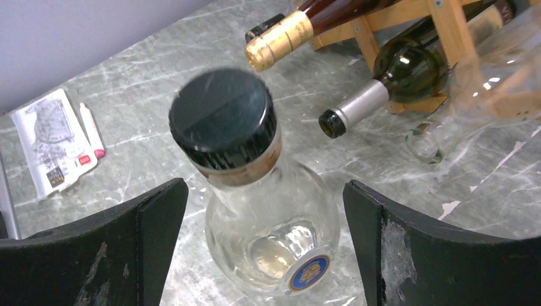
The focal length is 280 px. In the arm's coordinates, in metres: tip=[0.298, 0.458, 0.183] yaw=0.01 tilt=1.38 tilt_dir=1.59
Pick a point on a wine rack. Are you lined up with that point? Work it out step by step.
Wine rack: pixel (455, 48)
Going straight down, the gripper lands at: (264, 186)
Error right in the image ≈ 0.157 m
Error up in the image ≈ 0.134 m
Image right, in the arm's axes = (cos(yaw), sin(yaw)) = (cos(0.01), sin(0.01)) = (1.000, 0.010)
Image up, in the arm's axes = (-sin(yaw), cos(yaw)) = (-0.010, 1.000)
Move = error right × image right + error up × image up = 0.157 × (1.000, 0.010) + 0.134 × (-0.010, 1.000) = (0.156, 0.136) m
Goal = tip + move = (0.298, 0.458) + (0.156, 0.136) = (0.454, 0.594) m
Distance to move = √(0.156² + 0.136²) = 0.207 m
Lined up (within 0.02 m)? 0.207 ≥ 0.02, so no
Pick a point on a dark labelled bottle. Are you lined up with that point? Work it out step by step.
Dark labelled bottle: pixel (410, 65)
Going straight down, the gripper lands at: (264, 186)
Error right in the image ≈ 0.132 m
Error up in the image ≈ 0.149 m
Image right, in the arm's axes = (cos(yaw), sin(yaw)) = (cos(0.01), sin(0.01)) = (1.000, 0.010)
Image up, in the arm's axes = (-sin(yaw), cos(yaw)) = (-0.010, 1.000)
Move = error right × image right + error up × image up = 0.132 × (1.000, 0.010) + 0.149 × (-0.010, 1.000) = (0.131, 0.150) m
Goal = tip + move = (0.298, 0.458) + (0.131, 0.150) = (0.429, 0.608) m
Distance to move = √(0.131² + 0.150²) = 0.199 m
Lined up (within 0.02 m)? 0.199 ≥ 0.02, so no
